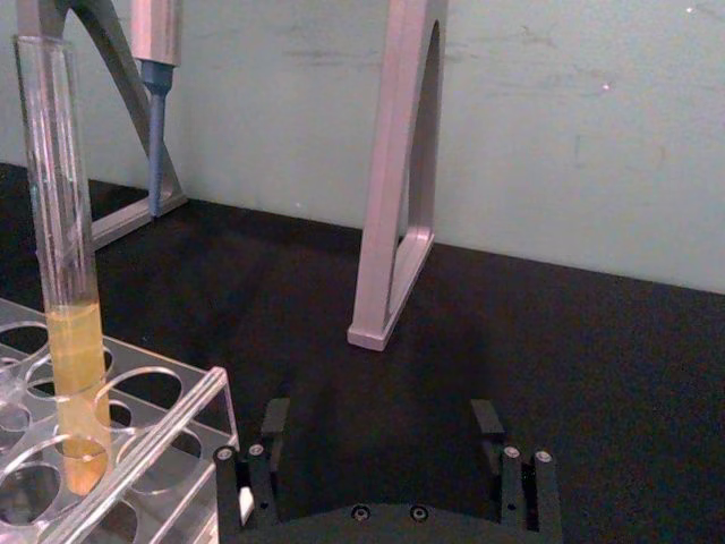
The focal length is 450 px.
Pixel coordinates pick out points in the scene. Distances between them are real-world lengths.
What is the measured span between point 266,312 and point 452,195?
201 mm

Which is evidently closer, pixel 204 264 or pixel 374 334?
pixel 374 334

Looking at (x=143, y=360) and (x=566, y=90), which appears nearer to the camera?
(x=143, y=360)

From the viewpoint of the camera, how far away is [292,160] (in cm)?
45.2

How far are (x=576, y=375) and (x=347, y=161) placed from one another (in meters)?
0.276

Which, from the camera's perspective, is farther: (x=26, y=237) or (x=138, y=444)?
(x=26, y=237)

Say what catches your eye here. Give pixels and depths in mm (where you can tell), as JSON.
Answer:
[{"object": "rack", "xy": [160, 414]}, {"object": "test tube", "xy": [62, 251], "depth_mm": 165}]

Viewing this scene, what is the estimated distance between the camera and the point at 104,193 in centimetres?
51.4

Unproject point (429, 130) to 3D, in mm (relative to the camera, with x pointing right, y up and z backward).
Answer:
(53, 107, -335)

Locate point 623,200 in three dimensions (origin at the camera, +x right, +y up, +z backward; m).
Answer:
(0.218, 0.060, -0.366)

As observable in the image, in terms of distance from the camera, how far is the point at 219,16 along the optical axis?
41.0cm

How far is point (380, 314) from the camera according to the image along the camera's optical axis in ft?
0.946

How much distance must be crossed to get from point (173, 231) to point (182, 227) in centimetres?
1.1

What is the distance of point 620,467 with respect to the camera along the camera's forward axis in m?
0.223

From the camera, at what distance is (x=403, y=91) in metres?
0.247

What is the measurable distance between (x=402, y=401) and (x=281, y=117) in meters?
0.304

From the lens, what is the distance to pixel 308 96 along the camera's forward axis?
416 millimetres

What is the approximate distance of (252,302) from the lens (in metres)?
0.340
